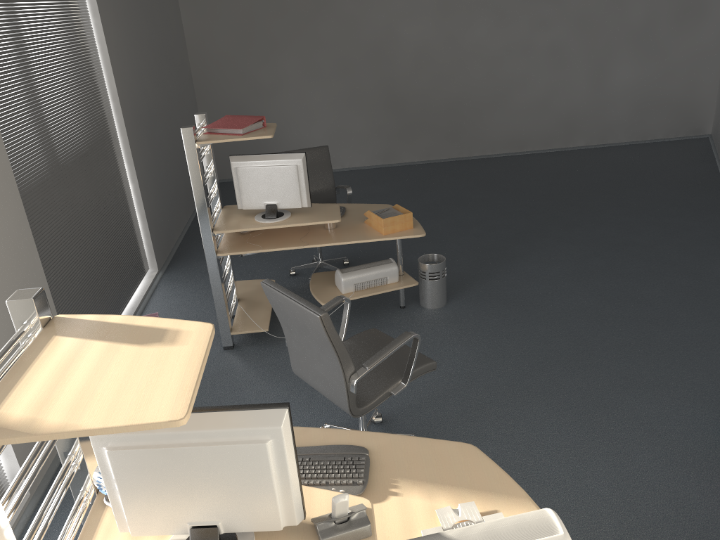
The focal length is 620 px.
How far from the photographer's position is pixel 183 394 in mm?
1342

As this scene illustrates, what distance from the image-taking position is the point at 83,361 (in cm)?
150

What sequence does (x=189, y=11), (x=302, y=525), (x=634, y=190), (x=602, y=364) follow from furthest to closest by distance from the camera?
(x=189, y=11) → (x=634, y=190) → (x=602, y=364) → (x=302, y=525)

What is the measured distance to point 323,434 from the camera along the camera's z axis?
2.34 meters

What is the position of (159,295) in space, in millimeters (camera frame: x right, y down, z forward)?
(-1714, 219, 5325)

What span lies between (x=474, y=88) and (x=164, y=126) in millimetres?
4100

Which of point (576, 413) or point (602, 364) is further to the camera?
point (602, 364)

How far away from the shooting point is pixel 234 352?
14.3 feet

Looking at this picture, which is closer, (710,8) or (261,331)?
(261,331)

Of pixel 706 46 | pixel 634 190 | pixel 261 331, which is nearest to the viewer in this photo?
pixel 261 331

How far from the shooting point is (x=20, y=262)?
327 centimetres

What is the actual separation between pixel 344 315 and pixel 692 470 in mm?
1864

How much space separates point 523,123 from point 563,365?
17.6 feet

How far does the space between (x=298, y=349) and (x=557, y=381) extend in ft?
5.56

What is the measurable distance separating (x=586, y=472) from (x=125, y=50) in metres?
4.85

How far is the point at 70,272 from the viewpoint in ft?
13.2

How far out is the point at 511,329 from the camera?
172 inches

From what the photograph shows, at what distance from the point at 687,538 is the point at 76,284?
3.71 m

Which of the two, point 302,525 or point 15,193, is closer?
point 302,525

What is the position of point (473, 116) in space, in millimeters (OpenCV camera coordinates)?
(1533, -2074, 8419)

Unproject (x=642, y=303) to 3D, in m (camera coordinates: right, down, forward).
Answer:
(2.06, 0.24, 4.55)

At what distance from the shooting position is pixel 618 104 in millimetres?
8481

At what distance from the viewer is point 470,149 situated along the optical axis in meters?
8.60
